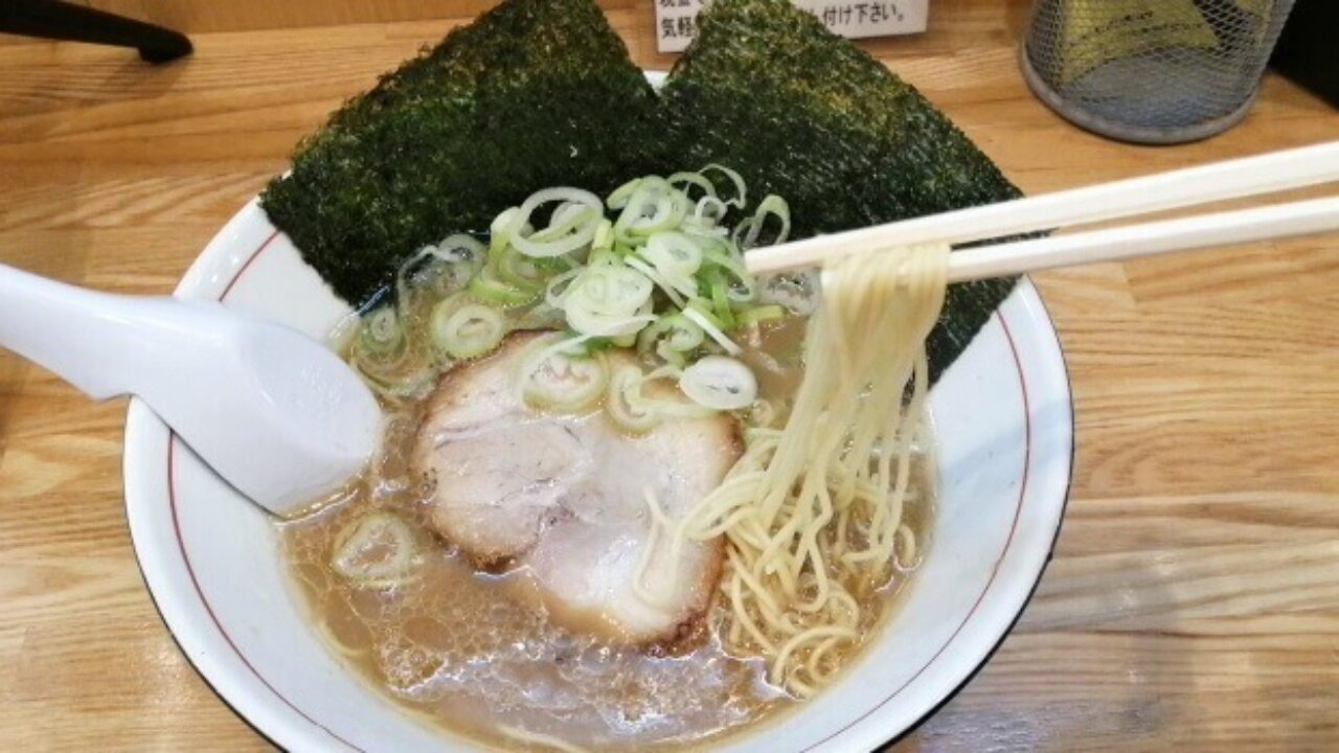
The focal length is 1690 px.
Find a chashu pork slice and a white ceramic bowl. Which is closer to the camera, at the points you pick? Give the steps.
Chashu pork slice: at (574, 500), depth ~ 40.5 cm
White ceramic bowl: at (861, 710), depth ~ 33.7 cm
Depths: 33.7 < 40.5
Answer: white ceramic bowl
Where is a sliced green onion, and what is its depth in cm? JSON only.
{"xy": [561, 225], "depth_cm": 43.5}
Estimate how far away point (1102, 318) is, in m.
0.451
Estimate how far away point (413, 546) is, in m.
0.403
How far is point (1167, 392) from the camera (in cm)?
43.6
